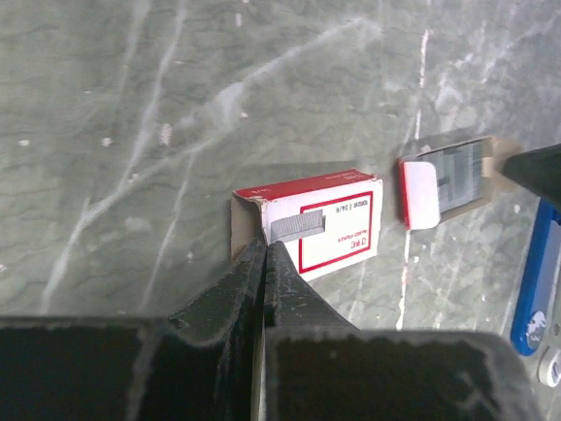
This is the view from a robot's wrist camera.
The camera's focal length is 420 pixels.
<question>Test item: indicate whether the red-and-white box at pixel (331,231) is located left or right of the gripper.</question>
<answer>right</answer>
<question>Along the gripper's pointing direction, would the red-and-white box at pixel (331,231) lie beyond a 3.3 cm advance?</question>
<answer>no</answer>
